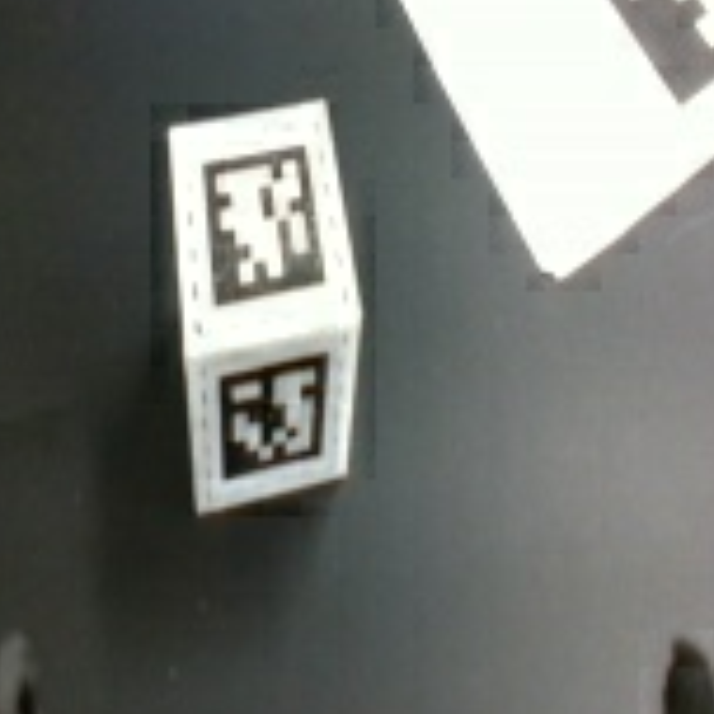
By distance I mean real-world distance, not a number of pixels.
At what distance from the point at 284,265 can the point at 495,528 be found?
0.053 meters

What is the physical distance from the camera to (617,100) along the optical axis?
0.196 meters

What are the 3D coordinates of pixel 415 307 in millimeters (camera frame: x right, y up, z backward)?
(13, 6, -167)

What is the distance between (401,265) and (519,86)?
0.048m

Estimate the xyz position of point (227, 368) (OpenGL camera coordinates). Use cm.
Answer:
(-2.2, -0.1, -12.5)

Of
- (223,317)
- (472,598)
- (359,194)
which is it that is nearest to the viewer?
(223,317)

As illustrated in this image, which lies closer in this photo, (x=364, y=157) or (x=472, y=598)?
(x=472, y=598)

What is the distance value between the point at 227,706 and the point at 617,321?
0.323ft

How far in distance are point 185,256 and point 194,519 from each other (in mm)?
32

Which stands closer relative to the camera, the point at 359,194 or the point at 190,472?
the point at 190,472

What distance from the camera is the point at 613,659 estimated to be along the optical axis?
5.62 inches

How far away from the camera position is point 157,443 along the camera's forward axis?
0.149 meters

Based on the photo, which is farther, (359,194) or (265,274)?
(359,194)

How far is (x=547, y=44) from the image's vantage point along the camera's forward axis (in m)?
0.201

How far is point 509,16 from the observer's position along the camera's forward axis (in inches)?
8.04

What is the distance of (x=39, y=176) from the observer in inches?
6.68

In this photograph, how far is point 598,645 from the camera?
14.3 cm

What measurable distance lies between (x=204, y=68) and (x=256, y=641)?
9.0 centimetres

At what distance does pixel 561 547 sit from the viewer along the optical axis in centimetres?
15.0

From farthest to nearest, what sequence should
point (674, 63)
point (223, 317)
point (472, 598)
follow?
point (674, 63) → point (472, 598) → point (223, 317)

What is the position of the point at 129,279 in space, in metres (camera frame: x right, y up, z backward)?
(-0.051, 0.010, -0.162)

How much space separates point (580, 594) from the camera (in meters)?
0.147

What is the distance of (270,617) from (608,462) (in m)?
0.072
